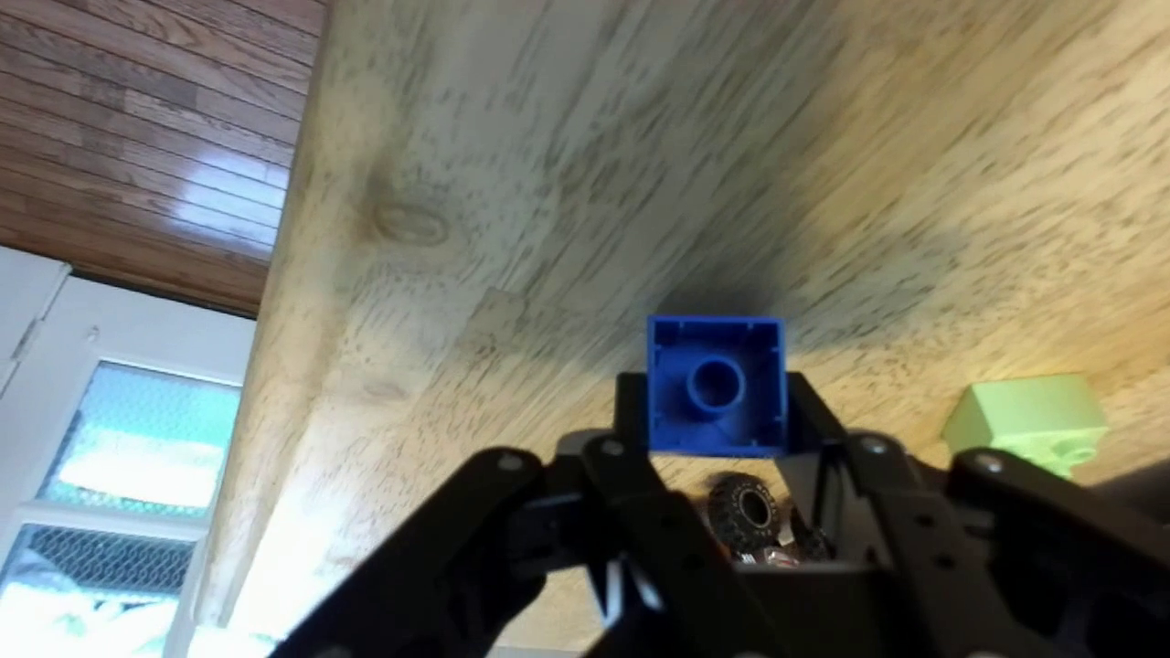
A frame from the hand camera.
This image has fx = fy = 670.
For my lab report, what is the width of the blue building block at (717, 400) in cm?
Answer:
3.1 centimetres
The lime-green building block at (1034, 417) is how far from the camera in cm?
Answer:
19.7 centimetres
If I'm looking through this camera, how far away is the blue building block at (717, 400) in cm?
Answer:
15.6 centimetres
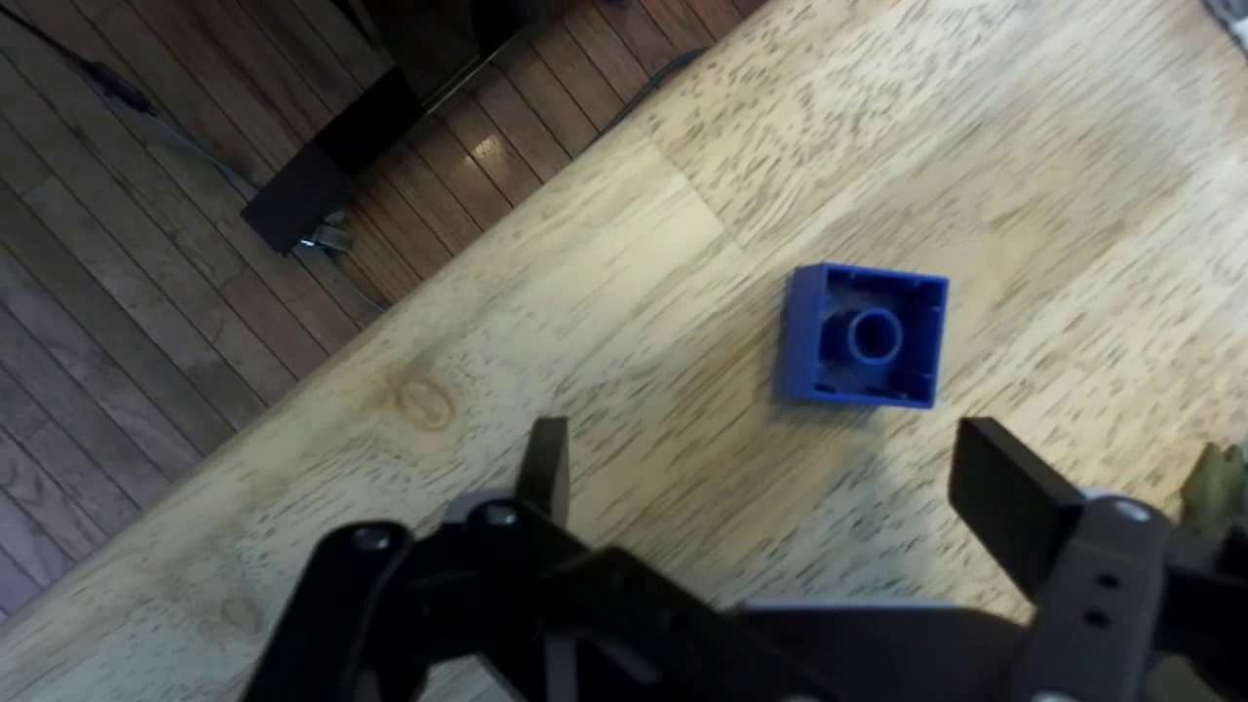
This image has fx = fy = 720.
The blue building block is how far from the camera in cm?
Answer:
16.7 centimetres
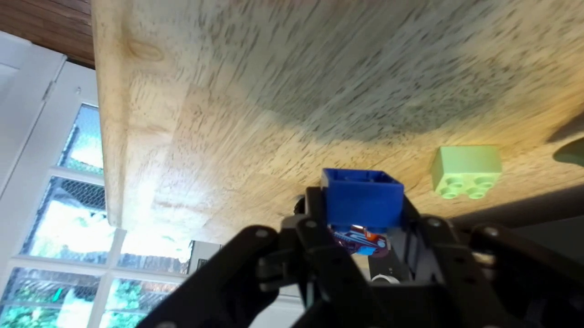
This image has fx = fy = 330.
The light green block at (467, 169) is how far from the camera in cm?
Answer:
19.8 centimetres
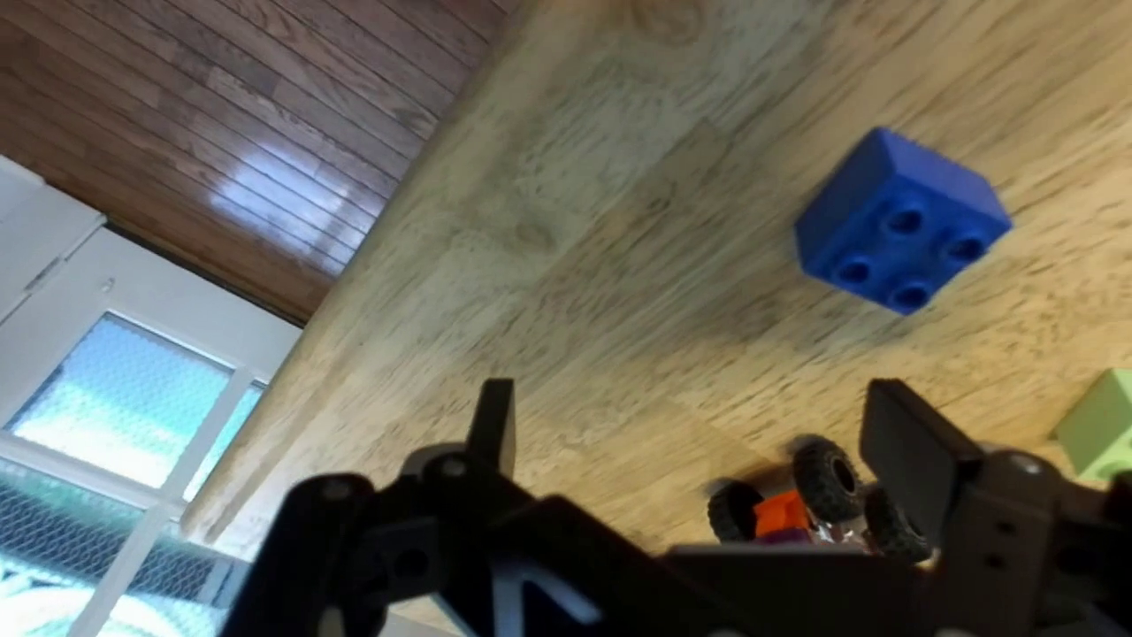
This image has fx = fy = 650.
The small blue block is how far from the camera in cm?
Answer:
14.3 centimetres
